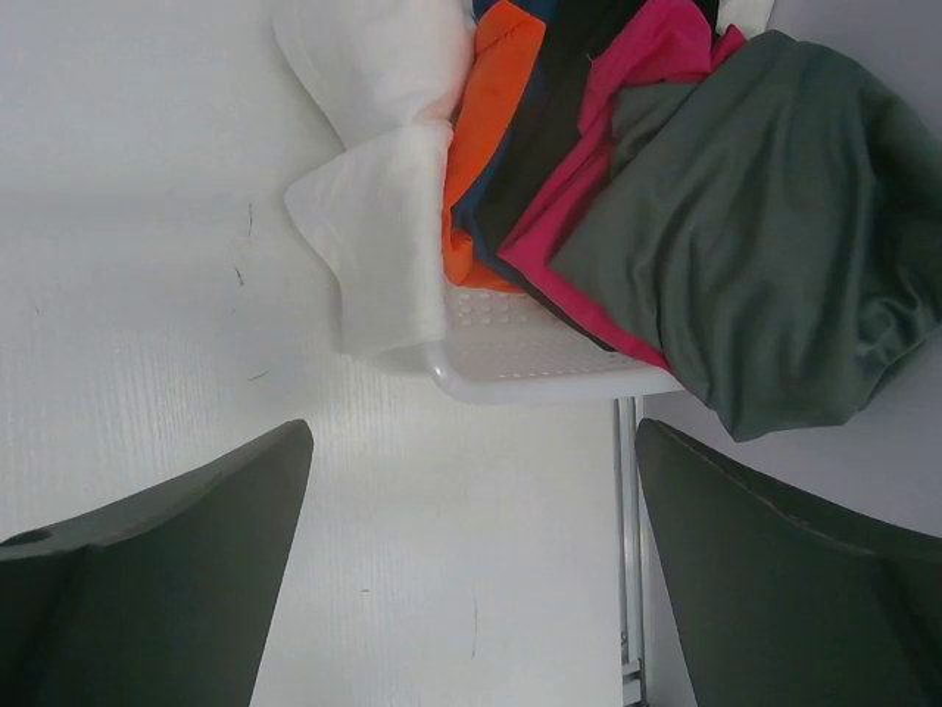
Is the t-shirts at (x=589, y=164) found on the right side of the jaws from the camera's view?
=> Yep
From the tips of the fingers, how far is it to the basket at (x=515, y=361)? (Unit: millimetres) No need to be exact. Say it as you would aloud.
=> Two hundred fifty-three millimetres
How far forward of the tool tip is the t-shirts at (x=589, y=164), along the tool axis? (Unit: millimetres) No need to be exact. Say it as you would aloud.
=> Two hundred thirty-eight millimetres
